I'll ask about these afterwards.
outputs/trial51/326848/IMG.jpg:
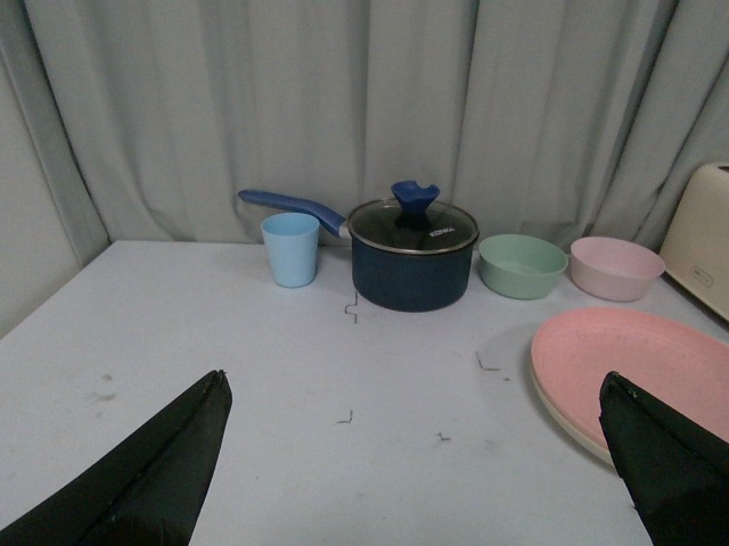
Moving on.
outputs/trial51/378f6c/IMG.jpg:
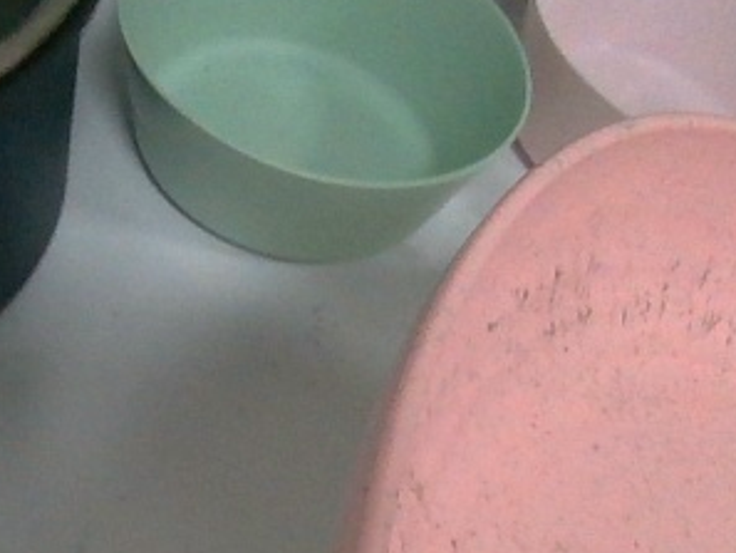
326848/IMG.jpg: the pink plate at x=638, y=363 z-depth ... 48.8 cm
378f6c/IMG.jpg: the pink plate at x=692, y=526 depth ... 16.2 cm
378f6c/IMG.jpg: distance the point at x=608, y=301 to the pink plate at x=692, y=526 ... 3.8 cm
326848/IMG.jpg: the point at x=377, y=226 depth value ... 57.4 cm
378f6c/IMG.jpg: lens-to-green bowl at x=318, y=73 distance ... 34.5 cm
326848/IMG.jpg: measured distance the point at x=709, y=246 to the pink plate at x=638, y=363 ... 21.9 cm
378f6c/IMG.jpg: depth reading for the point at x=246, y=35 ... 33.8 cm
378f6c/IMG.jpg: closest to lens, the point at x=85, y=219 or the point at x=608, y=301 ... The point at x=608, y=301
